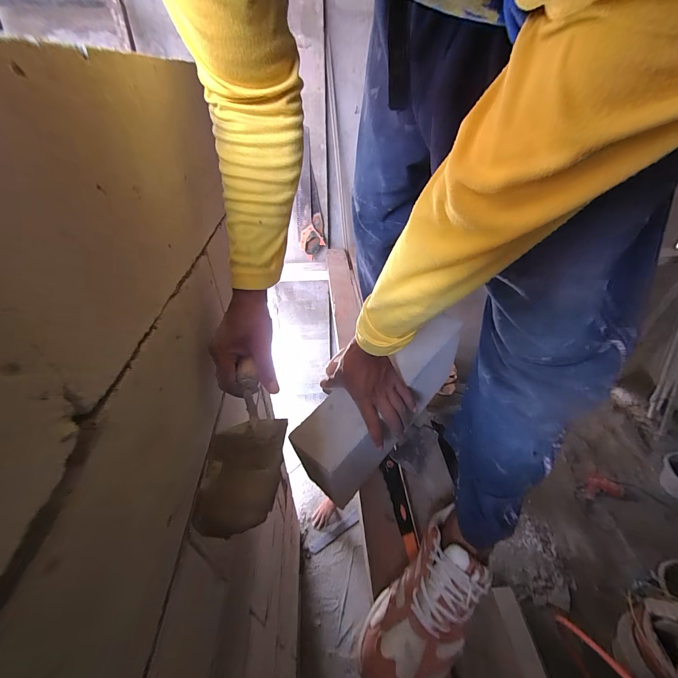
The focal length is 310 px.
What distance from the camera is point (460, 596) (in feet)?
1.303

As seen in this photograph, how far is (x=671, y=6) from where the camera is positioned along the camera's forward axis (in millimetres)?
112

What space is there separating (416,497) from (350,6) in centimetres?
162.5

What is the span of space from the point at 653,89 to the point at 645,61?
0.013 meters

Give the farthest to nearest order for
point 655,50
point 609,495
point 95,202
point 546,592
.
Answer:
point 609,495
point 546,592
point 95,202
point 655,50

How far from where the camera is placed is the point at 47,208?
18.4 centimetres

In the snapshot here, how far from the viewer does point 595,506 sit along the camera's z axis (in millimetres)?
1716

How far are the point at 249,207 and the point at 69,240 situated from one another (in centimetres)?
20.3

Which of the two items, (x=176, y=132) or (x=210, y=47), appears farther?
(x=176, y=132)

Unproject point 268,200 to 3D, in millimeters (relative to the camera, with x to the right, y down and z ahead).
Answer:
(-86, -170, 374)

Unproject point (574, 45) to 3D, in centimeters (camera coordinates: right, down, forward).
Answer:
(10.9, -13.6, 14.2)

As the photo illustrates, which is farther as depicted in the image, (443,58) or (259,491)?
(443,58)

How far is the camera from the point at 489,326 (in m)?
0.401

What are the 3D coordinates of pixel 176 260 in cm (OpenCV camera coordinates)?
(-18.6, -9.0, 34.9)

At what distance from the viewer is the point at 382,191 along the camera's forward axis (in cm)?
49.6

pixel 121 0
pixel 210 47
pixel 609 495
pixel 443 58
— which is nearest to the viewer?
pixel 210 47

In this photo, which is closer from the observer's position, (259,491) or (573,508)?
(259,491)

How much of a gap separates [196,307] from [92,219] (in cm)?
18.1

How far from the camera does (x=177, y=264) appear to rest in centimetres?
35.2

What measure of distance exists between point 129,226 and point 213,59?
172 mm

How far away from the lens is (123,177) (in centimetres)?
25.9

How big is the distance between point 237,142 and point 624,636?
6.679 ft

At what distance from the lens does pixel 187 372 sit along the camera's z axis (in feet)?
1.203
